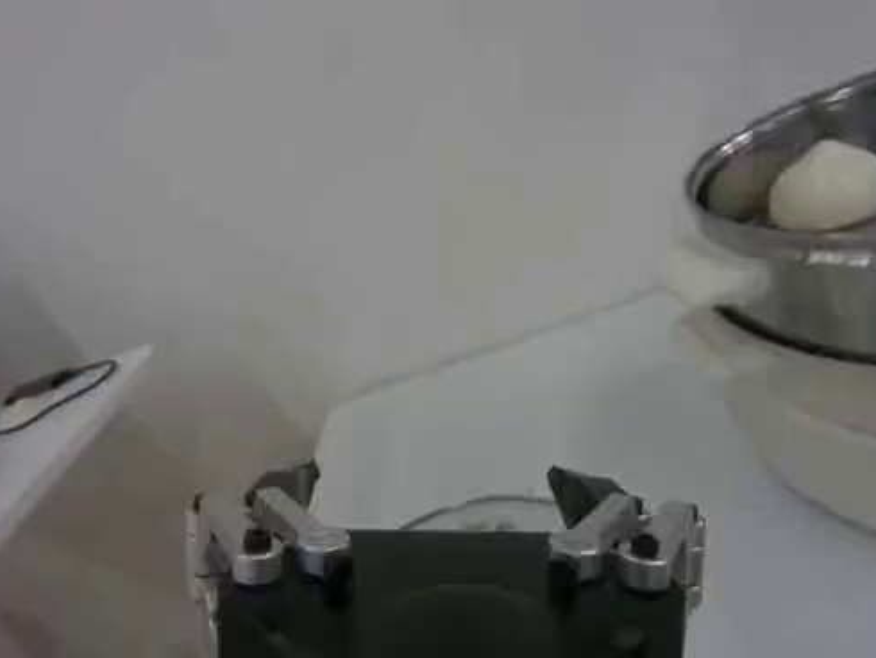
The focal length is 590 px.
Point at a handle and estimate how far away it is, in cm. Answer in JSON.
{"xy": [714, 278], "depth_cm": 34.1}
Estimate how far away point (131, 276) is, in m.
0.797
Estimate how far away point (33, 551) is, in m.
1.020
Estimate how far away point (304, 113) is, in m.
0.690
